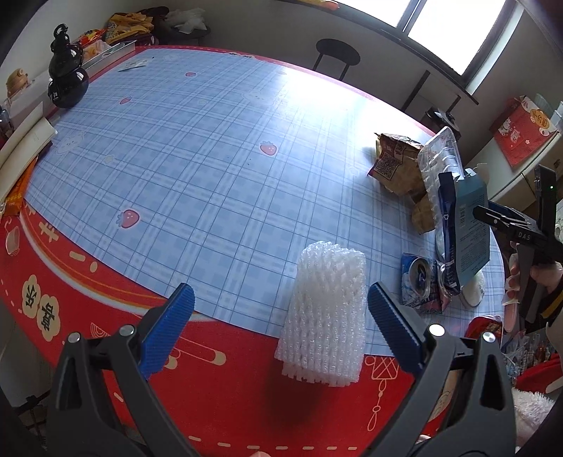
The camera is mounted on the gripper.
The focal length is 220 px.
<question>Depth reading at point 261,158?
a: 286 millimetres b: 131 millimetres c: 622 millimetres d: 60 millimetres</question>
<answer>a: 286 millimetres</answer>
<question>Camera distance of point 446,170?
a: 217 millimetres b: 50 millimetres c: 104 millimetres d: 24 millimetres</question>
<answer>a: 217 millimetres</answer>
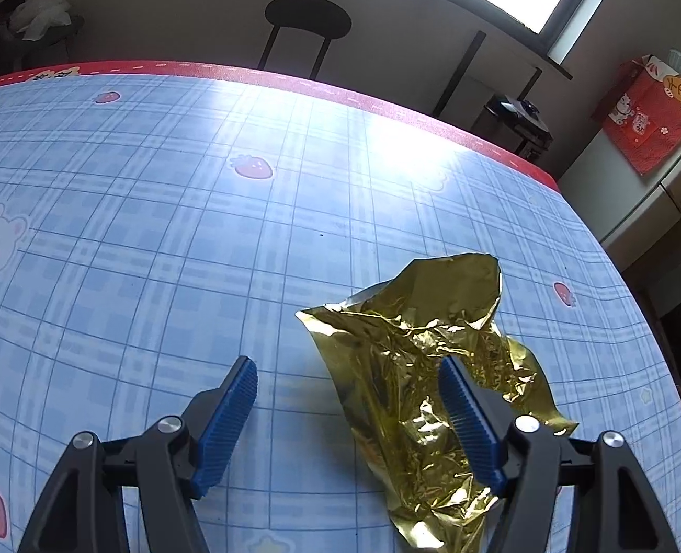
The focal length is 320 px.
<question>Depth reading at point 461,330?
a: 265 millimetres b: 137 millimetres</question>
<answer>b: 137 millimetres</answer>
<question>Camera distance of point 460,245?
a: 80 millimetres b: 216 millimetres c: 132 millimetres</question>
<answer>b: 216 millimetres</answer>
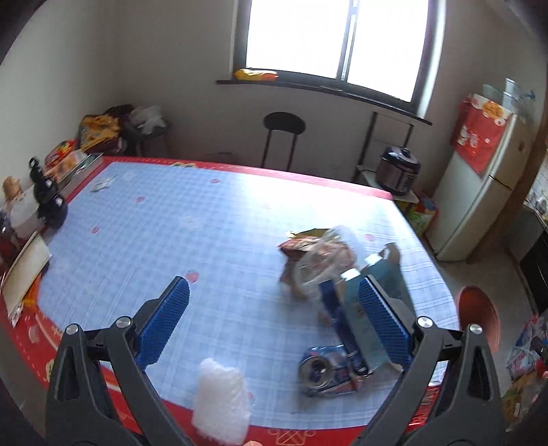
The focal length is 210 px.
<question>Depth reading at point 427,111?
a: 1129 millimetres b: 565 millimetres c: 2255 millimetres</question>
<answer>a: 1129 millimetres</answer>
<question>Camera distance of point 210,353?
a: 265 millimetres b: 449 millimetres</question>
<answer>a: 265 millimetres</answer>
